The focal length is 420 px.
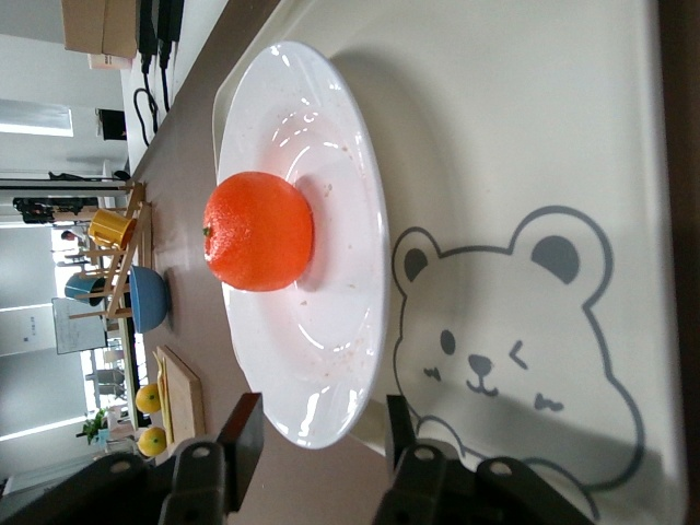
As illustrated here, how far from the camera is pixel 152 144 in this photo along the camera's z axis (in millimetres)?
809

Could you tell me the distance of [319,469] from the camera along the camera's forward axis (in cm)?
30.8

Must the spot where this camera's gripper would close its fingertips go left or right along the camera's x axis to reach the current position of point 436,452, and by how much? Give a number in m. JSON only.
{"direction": "right", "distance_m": 0.034}

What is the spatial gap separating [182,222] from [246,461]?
56.2 centimetres

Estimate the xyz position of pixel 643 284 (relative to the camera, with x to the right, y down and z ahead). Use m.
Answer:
(0.081, 0.006, 0.117)

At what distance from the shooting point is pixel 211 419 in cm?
58.6

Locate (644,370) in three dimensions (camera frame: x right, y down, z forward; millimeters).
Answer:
(83, 30, 119)

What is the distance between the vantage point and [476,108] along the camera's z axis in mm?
162

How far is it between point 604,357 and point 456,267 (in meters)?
0.065

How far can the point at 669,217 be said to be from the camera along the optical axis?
4.42 inches

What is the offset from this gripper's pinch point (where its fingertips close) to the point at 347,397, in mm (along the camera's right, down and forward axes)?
(8, 8, 51)

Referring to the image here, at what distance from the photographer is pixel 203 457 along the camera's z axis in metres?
0.113

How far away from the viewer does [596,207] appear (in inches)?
4.98

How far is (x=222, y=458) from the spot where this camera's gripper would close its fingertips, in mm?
56

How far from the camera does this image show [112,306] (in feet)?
3.200

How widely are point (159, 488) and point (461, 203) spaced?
140 mm

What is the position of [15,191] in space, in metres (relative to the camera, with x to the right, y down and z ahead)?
(-0.880, -0.189, 1.095)

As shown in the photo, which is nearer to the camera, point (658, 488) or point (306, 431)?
point (658, 488)

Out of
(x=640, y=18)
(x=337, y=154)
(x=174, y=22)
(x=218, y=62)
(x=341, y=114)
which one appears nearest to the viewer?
(x=640, y=18)

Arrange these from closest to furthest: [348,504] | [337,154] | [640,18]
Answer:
[640,18] < [337,154] < [348,504]

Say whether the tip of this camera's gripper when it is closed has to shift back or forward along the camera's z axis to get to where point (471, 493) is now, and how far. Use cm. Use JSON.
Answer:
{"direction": "back", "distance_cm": 5.7}

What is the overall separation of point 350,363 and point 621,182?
0.158 meters

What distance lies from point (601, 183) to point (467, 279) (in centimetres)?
6.2

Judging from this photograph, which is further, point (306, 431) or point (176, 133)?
point (176, 133)

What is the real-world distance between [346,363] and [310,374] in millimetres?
37

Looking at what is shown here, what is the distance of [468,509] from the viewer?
0.104 m

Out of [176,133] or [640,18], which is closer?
[640,18]
